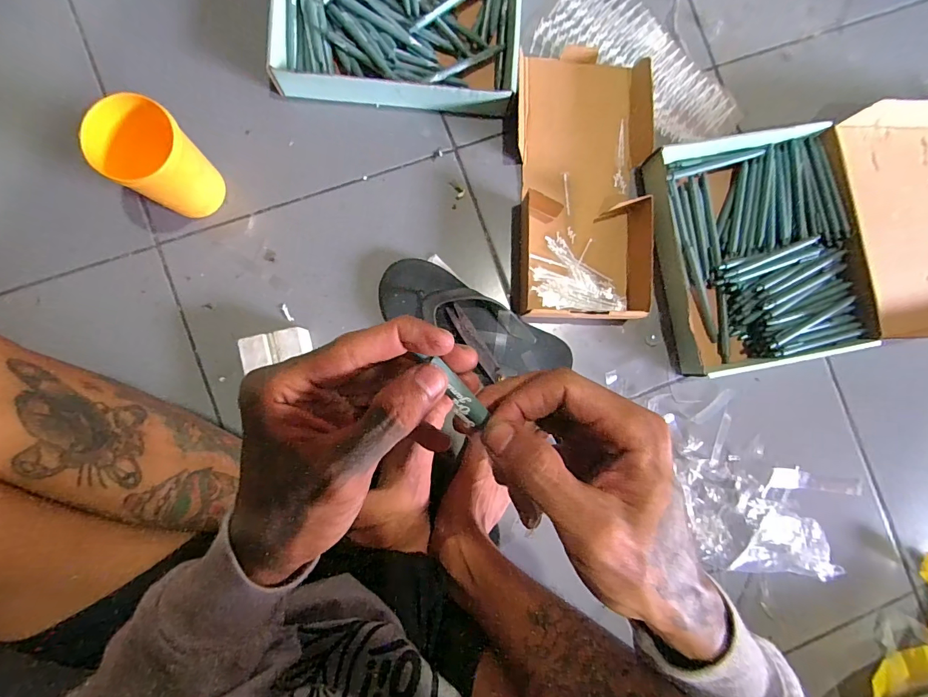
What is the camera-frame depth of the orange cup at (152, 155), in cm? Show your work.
Edge pixels: (83, 115), (226, 189)
Actual size parallel to the image plane ~ 18.3 cm
Size in the image = sqrt((226 - 83)**2 + (189 - 115)**2) = 161 px
Focal length ~ 410 px
Depth = focal length * actual size / size in the image = 410 * 18.3 / 161 = 46.6 cm
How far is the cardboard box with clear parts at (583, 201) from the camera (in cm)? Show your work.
Edge pixels: (585, 48), (581, 322)
Actual size parallel to the image plane ~ 36.8 cm
Size in the image = sqrt((585 - 581)**2 + (322 - 48)**2) = 274 px
Depth = focal length * actual size / size in the image = 410 * 36.8 / 274 = 55.1 cm
